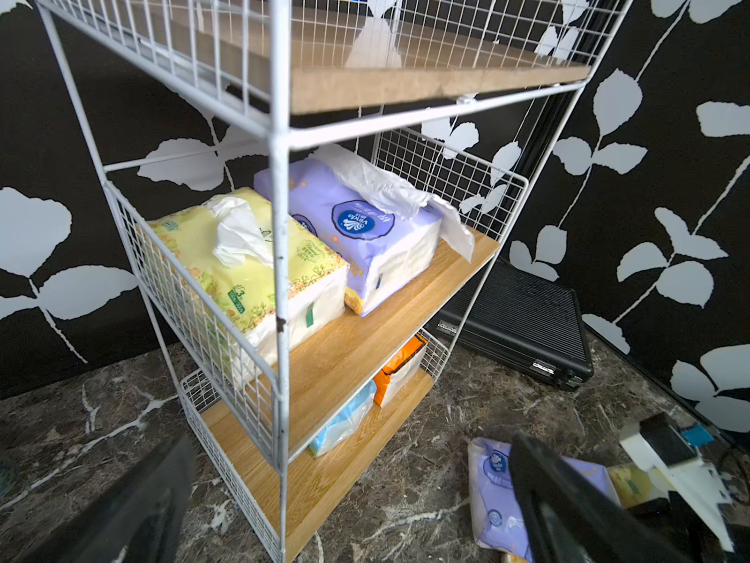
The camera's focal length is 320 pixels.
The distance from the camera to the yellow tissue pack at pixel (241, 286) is 0.183 m.
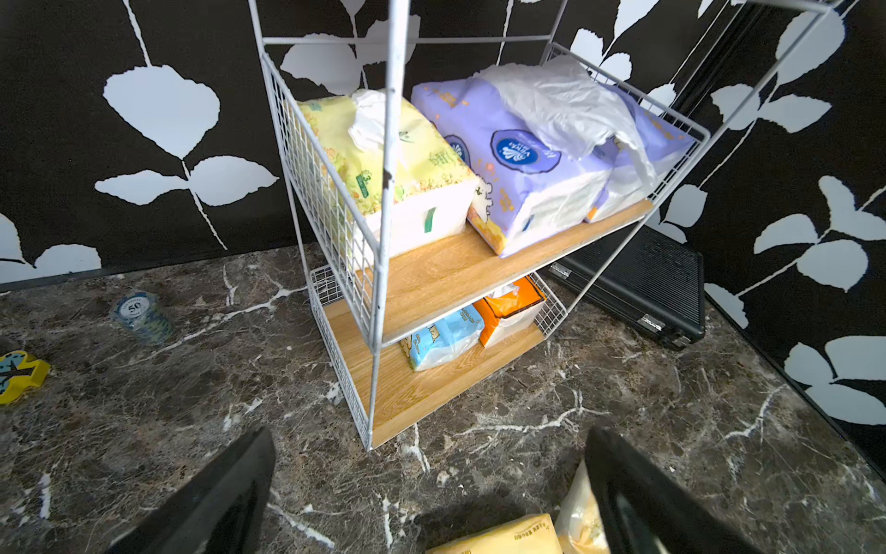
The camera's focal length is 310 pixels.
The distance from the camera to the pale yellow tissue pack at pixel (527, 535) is 0.295 m.
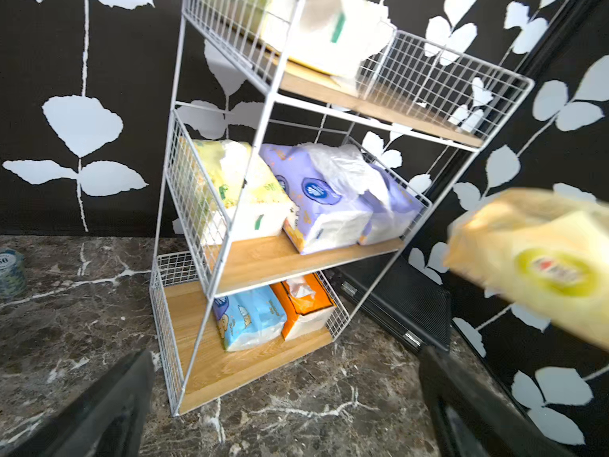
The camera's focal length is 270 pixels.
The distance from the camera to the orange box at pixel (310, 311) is 0.462 m.
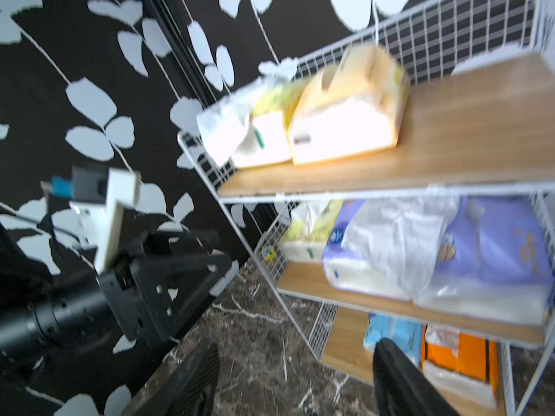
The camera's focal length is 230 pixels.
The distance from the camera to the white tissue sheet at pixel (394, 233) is 0.225 m.
